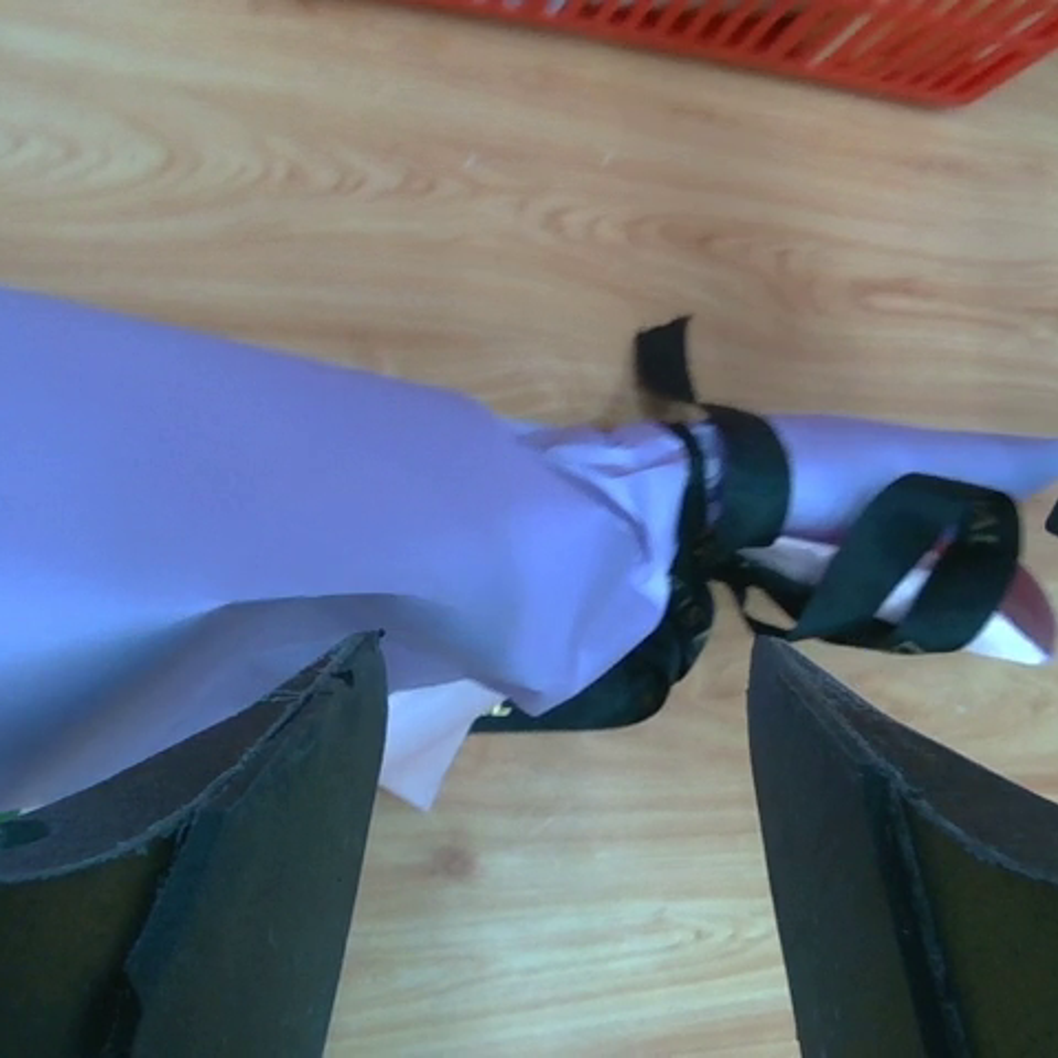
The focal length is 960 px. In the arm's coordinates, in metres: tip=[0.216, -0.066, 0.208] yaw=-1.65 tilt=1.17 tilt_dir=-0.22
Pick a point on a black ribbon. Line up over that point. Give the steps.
Black ribbon: at (929, 512)
Spot straight below the gripper: (477, 684)
Gap right in the image ≈ 0.165 m
Gap up in the image ≈ 0.069 m
Image right, in the arm's axes = (cos(yaw), sin(yaw)) = (cos(-1.65), sin(-1.65)) = (-0.079, -0.997)
Image up, in the arm's axes = (-sin(yaw), cos(yaw)) = (0.997, -0.079)
Move = gap right · image right + gap up · image up = 0.165 · (-0.079, -0.997) + 0.069 · (0.997, -0.079) = (0.056, -0.170) m
Target = tip + move = (0.216, -0.066) + (0.056, -0.170) = (0.272, -0.236) m
Length of the move = √(0.056² + (-0.170)²) = 0.179 m
Lined up to begin with (within 0.02 m)? 0.179 ≥ 0.02, so no
